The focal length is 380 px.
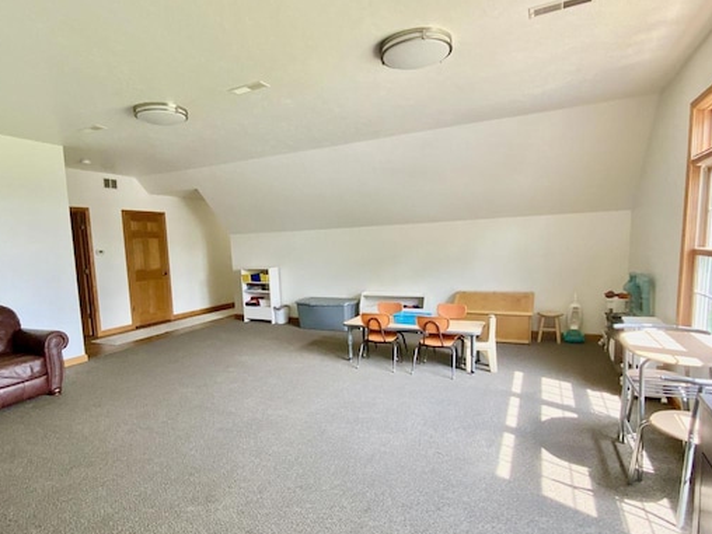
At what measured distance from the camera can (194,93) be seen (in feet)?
10.6

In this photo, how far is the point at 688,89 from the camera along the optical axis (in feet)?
9.71

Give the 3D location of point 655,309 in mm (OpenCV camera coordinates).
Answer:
(3050, 427, 3727)

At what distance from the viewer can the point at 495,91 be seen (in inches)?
131

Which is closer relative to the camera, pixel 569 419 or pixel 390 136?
pixel 569 419

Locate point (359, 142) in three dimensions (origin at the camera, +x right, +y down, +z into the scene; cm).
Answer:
(5, -161, 487)

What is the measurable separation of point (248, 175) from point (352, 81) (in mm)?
3343

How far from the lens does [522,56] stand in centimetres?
269

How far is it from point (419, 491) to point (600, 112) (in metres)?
4.04

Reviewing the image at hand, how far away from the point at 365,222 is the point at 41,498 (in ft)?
16.6

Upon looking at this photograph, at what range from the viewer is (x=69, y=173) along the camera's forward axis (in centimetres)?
613

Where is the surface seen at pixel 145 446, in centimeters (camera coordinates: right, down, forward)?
(-160, 137, 297)

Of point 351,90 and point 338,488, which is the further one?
point 351,90

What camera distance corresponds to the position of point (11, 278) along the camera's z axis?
456cm

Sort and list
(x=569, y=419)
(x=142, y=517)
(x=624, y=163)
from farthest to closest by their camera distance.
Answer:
(x=624, y=163), (x=569, y=419), (x=142, y=517)

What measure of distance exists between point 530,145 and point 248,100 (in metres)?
3.17

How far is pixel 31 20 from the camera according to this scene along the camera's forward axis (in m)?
2.15

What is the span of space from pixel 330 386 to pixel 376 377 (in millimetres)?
534

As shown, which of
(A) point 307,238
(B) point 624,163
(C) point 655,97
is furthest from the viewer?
(A) point 307,238

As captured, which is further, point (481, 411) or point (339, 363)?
point (339, 363)

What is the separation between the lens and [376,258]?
21.7 feet

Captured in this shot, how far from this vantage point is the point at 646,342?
2.23 m

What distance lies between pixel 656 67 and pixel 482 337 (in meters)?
3.21
